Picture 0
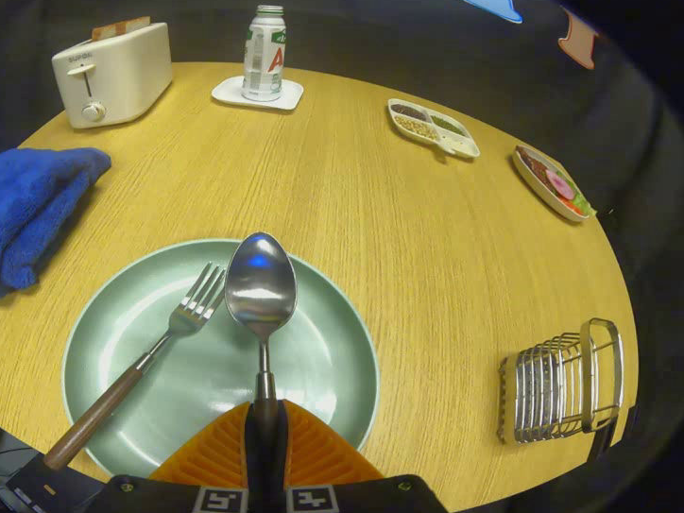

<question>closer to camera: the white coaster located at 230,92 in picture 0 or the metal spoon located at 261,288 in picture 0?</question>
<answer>the metal spoon</answer>
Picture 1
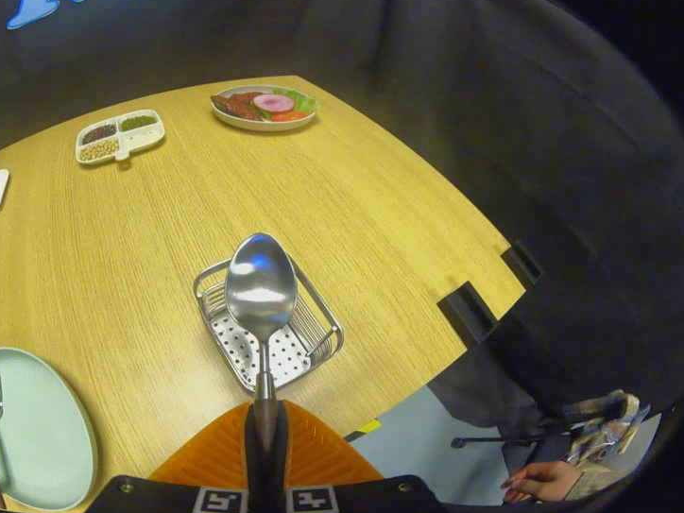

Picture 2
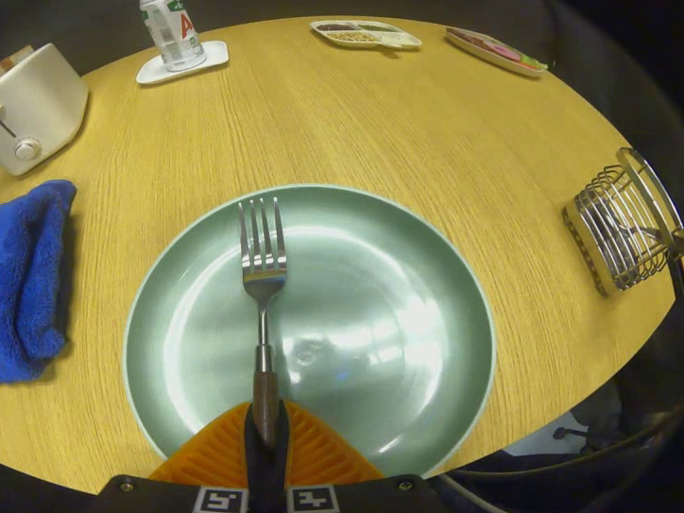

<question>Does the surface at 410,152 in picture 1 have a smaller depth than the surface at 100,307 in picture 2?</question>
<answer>no</answer>
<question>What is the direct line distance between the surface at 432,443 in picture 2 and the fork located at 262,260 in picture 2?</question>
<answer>153 mm</answer>
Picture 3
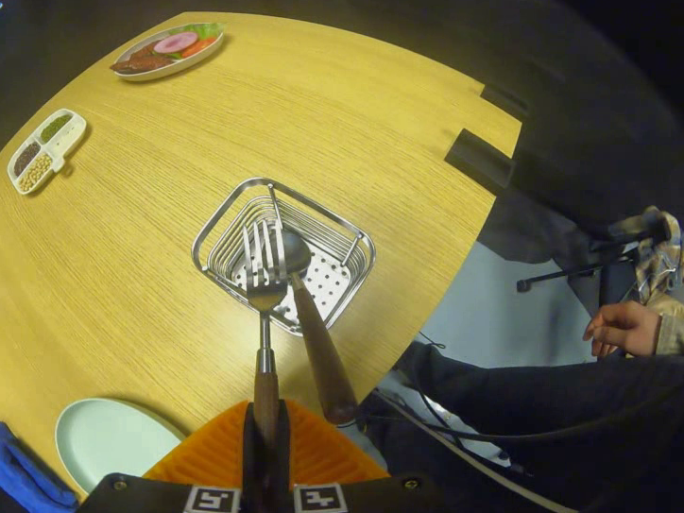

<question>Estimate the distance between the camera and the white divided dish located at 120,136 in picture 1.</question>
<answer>358 mm</answer>
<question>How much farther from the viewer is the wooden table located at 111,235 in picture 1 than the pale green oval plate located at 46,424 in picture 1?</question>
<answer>146 mm</answer>
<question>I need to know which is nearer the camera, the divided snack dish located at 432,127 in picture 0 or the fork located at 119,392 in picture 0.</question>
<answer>the fork</answer>
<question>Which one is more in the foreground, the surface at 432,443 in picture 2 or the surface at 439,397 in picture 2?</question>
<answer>the surface at 432,443 in picture 2</answer>
